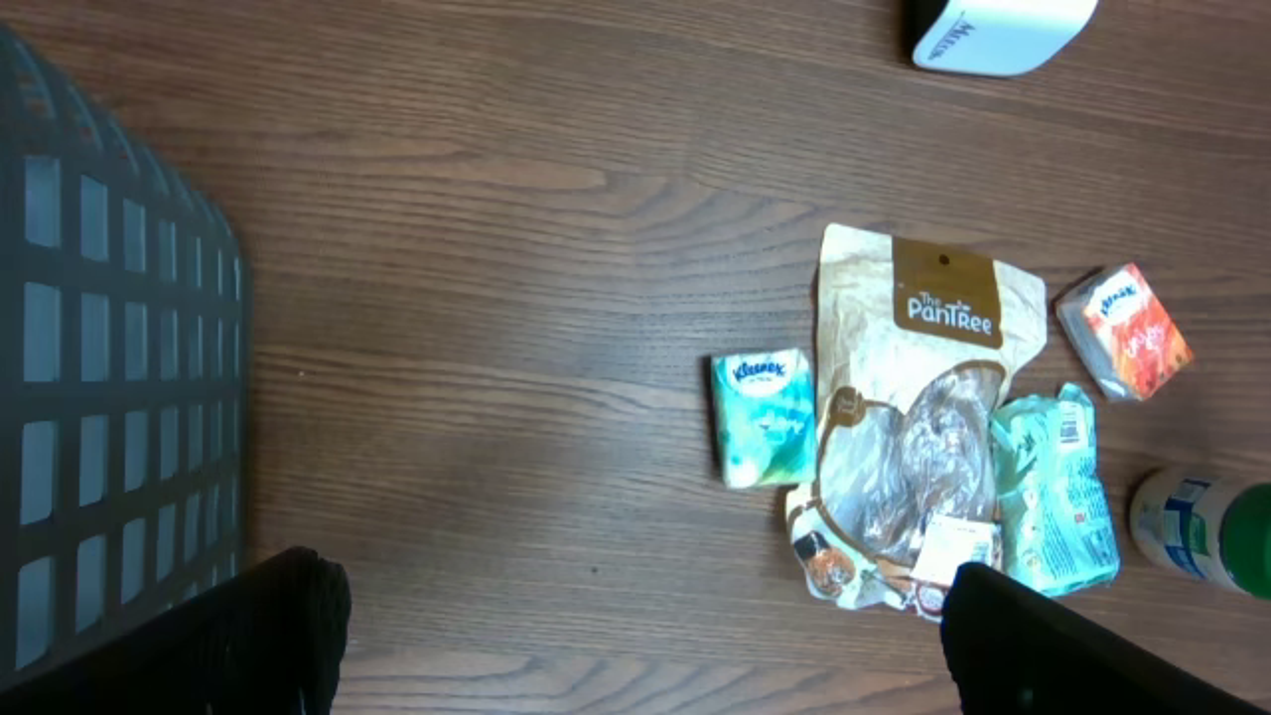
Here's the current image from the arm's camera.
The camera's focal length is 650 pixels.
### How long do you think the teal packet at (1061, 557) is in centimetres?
11.8

